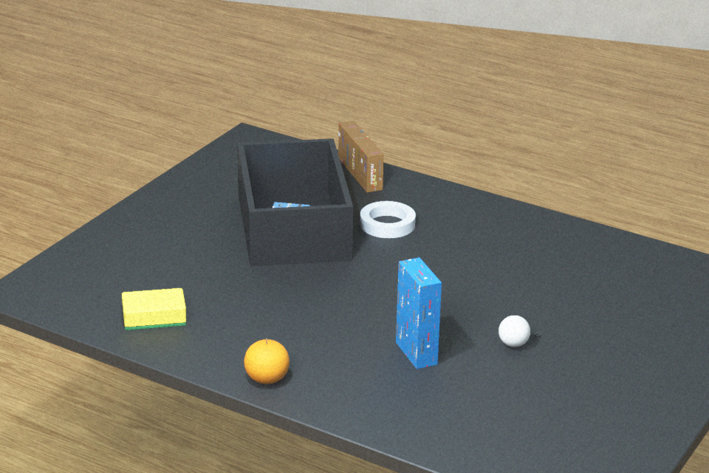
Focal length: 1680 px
So how far away from us is the box at x=418, y=312 in this picture?
Answer:
It's 290cm away.
Say which is more distant from the camera: the sponge at x=153, y=309 or the spot at x=318, y=188.
Answer:
The more distant is the spot at x=318, y=188.
what is distance of the spot at x=279, y=379 to the camera
Answer:
That's 289cm.
Report the point-to-point distance between the ball at x=514, y=331 and the box at x=418, y=312.
Answer:
20cm or so.
So how far is the spot at x=318, y=188 from the sponge at x=153, y=309?
Answer:
Looks like 61cm.
